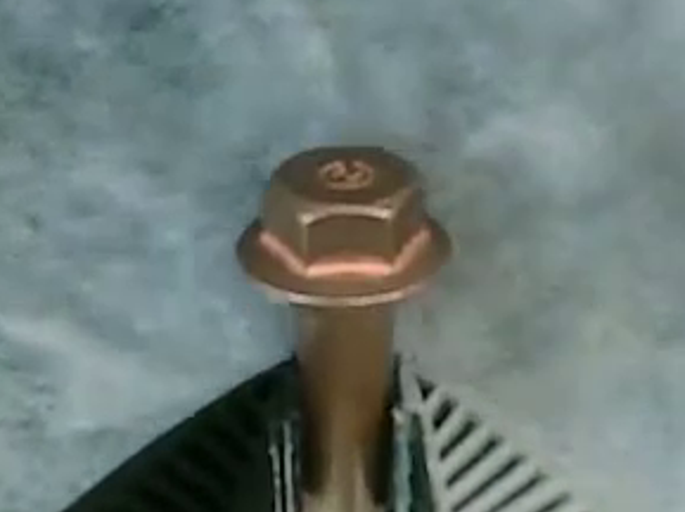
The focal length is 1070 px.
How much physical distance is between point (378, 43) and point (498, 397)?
0.150ft

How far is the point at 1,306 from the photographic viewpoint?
4.84 inches

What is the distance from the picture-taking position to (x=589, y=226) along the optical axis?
0.119 meters

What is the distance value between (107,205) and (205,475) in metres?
0.031

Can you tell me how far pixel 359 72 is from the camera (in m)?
0.111

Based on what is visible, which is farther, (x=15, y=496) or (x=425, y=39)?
(x=15, y=496)

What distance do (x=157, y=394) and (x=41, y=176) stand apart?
3.0 centimetres

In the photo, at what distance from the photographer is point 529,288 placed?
12.2 cm

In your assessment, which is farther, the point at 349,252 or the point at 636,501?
the point at 636,501

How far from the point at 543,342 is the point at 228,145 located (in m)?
0.043

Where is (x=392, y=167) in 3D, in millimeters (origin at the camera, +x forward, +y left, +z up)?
(111, -5, 9)

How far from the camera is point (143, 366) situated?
4.98 inches

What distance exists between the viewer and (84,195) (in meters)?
0.117

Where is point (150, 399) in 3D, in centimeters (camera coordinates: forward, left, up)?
(12.8, 2.3, -1.7)

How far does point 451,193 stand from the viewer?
117 mm

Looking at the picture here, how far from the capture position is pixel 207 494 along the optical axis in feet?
0.349

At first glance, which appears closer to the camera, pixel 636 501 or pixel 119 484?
pixel 119 484

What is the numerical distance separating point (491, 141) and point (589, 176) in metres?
0.012

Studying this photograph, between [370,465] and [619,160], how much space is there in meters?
0.044

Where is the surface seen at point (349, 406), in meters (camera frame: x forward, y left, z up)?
(0.117, -0.001, -0.016)

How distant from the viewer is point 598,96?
0.369ft
